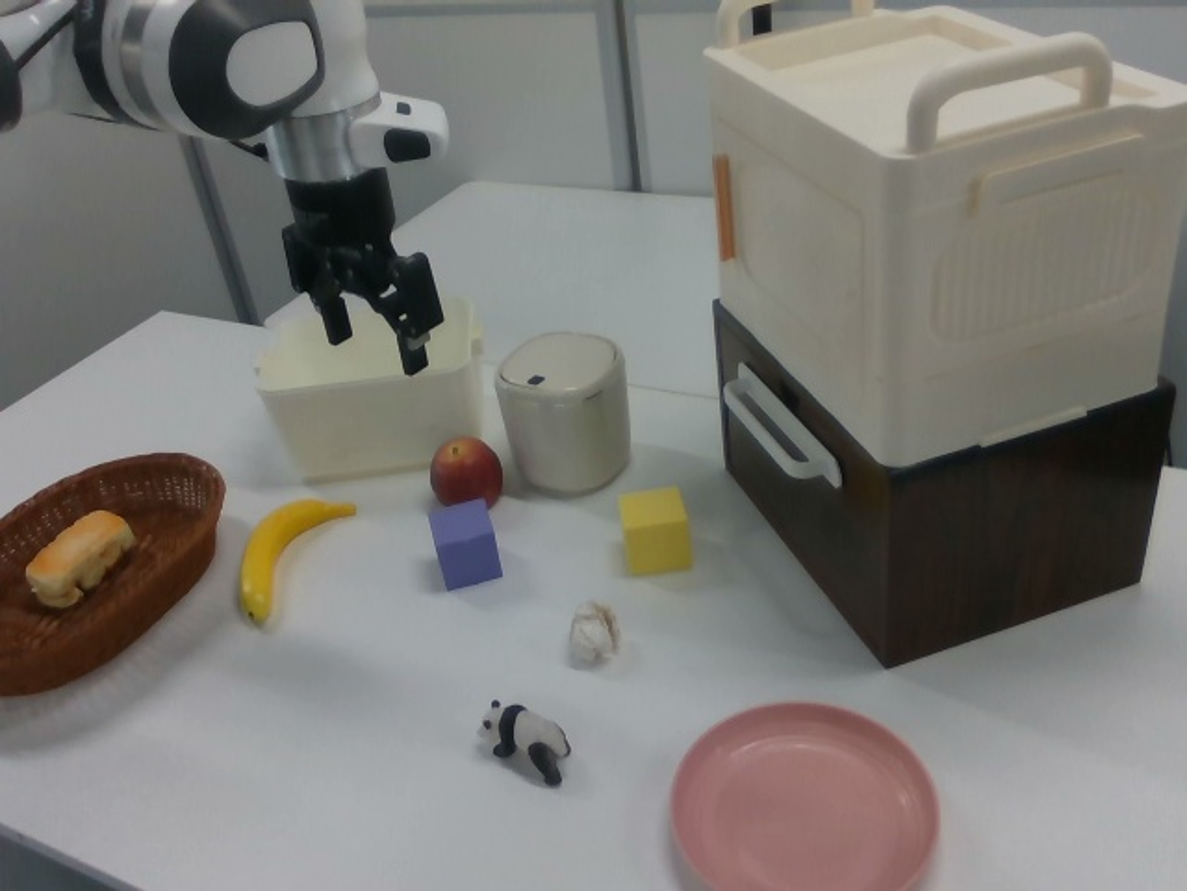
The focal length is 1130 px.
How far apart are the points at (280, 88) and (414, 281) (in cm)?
17.9
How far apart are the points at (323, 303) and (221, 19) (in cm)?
29.2
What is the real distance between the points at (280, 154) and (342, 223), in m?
0.063
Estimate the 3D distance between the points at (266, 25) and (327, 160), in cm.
11.9
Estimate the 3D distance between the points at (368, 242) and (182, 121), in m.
0.174
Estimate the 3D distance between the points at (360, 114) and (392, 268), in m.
0.112
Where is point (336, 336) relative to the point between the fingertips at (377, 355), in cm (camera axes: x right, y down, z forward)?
-3.7, -1.7, 1.6
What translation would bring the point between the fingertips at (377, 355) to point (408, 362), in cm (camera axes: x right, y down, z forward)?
3.3, 0.9, -4.0
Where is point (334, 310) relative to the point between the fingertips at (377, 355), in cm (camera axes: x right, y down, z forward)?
-3.7, -3.7, 0.6
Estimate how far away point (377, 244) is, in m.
0.843
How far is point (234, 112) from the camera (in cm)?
69.1
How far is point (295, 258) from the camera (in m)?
0.911
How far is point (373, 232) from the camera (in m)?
0.837
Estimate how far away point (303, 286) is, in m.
0.926
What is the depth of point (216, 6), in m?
0.669
